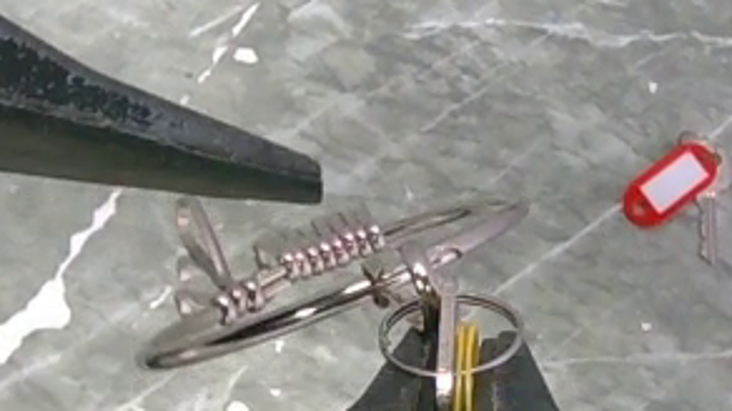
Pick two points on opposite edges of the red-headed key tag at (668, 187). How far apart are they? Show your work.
Actual size ≈ 5.0 cm
Edge pixels: (627, 219), (712, 153)
Size in pixels = √((712 − 627)² + (219 − 153)²) = 108 px
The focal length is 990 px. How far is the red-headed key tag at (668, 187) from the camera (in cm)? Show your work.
Distance from the camera = focal length × actual size ÷ size in pixels = 990 × 5.0 ÷ 108 = 45.8 cm
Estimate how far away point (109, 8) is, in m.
0.390
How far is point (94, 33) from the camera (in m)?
0.386
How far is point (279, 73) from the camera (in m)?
0.403
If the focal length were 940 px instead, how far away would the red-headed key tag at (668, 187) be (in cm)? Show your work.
Distance from the camera = focal length × actual size ÷ size in pixels = 940 × 5.0 ÷ 108 = 43.5 cm
